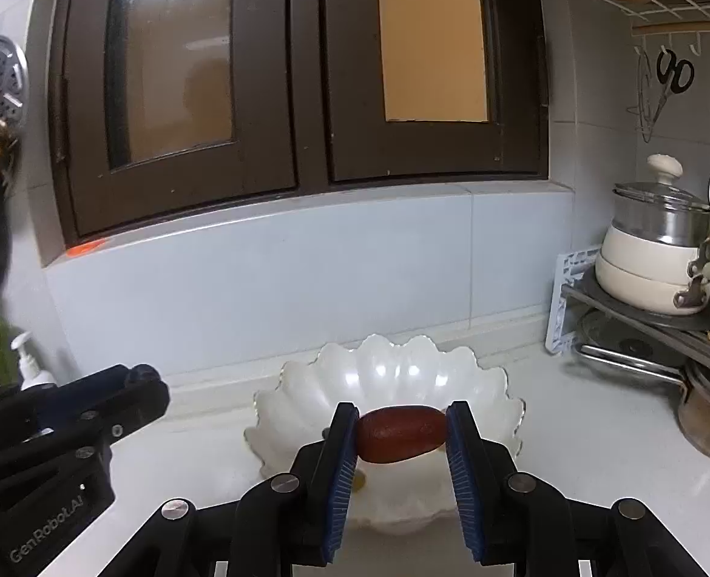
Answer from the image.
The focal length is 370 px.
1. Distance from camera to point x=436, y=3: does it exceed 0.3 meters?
Yes.
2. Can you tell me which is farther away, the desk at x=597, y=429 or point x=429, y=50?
point x=429, y=50
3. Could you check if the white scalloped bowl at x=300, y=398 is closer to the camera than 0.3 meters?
No.
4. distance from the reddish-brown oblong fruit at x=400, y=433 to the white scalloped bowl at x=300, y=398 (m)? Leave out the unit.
0.348
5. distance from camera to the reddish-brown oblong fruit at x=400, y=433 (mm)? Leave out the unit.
108
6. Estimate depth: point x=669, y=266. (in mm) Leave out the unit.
316
